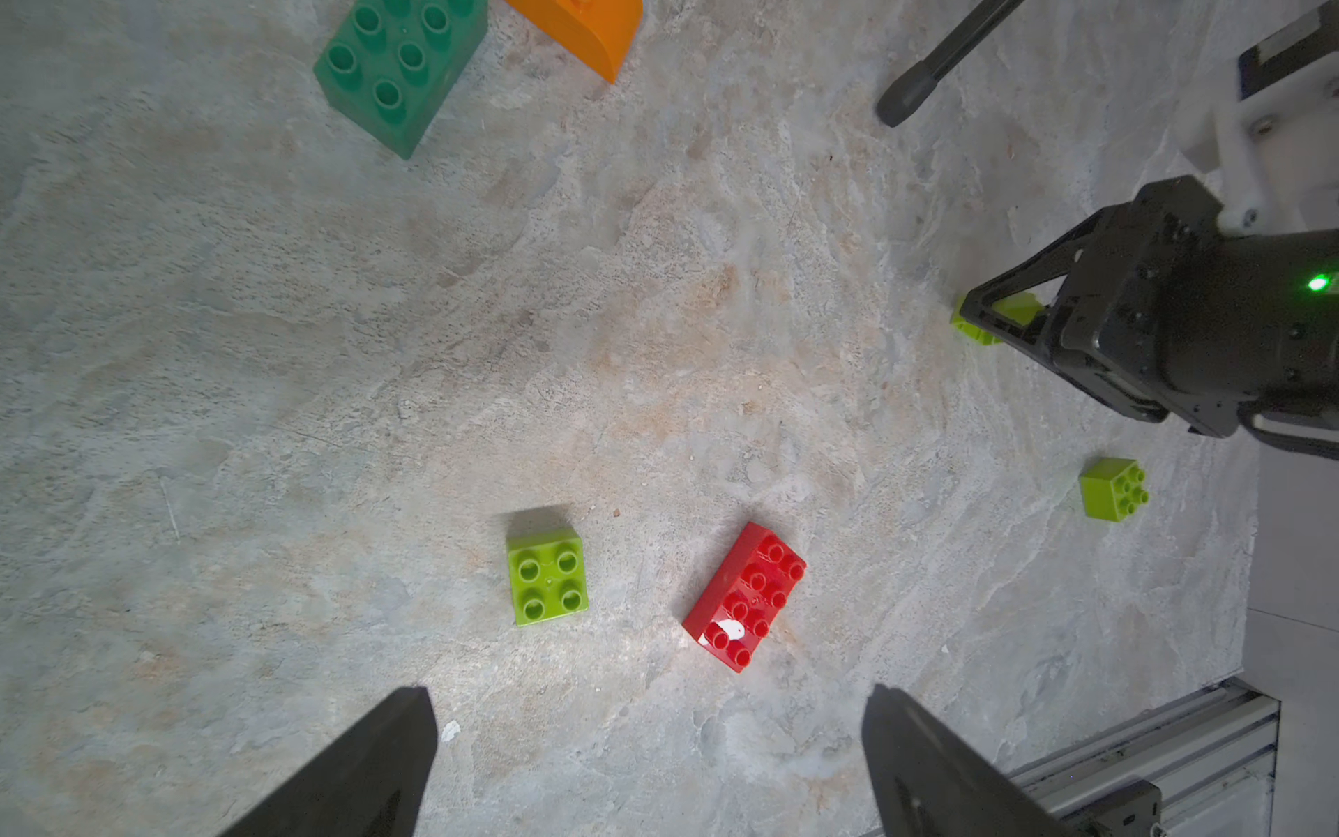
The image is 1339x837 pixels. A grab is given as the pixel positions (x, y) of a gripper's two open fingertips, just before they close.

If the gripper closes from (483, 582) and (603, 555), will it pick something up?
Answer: Yes

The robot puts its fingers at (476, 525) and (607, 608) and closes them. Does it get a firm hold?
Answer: Yes

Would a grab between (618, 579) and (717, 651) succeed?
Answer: No

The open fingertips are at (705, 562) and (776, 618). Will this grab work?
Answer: Yes

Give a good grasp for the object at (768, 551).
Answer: [[686, 658], [784, 519]]

